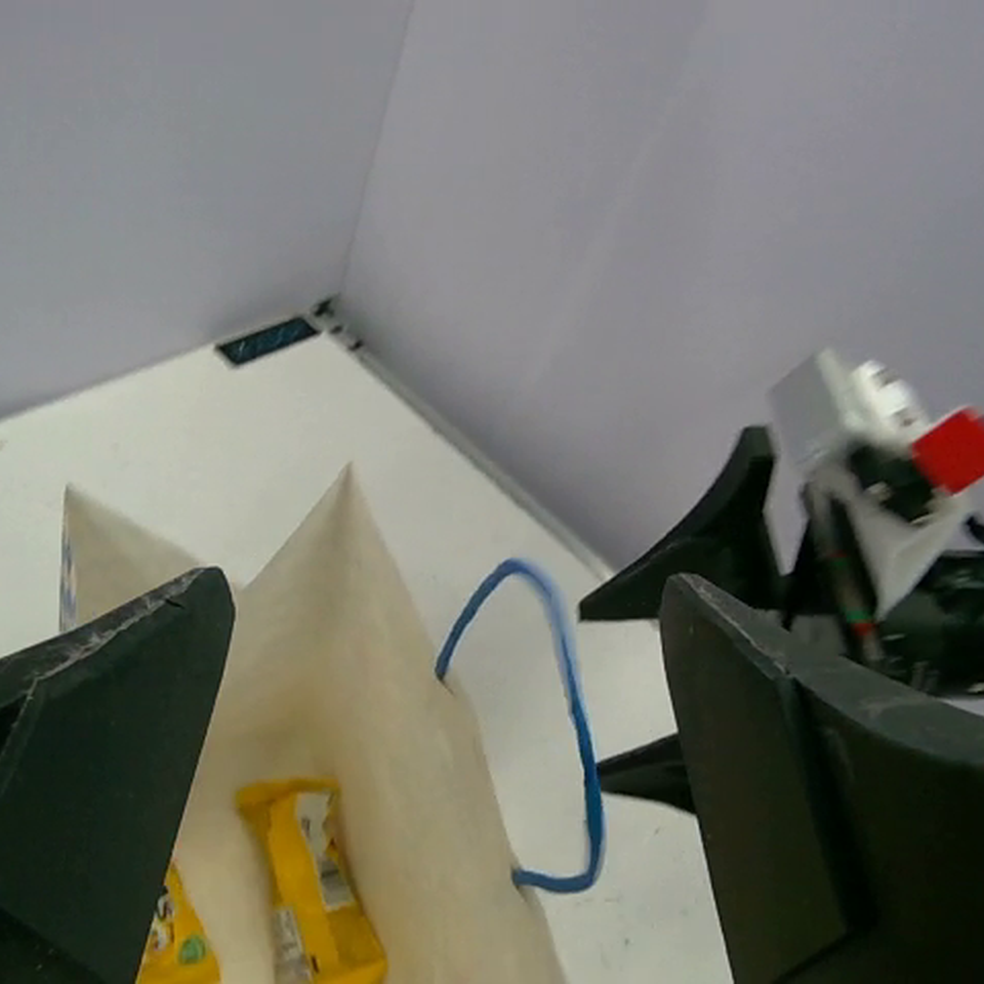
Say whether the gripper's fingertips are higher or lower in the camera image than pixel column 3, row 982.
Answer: higher
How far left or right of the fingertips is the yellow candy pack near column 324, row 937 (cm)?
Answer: left by 7.5 cm
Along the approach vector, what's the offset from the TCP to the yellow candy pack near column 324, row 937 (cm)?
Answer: 1.0 cm
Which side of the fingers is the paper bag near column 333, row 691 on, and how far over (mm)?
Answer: left by 68 mm
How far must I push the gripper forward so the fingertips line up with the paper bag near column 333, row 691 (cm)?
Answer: 10.8 cm
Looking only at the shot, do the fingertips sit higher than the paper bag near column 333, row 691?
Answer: yes
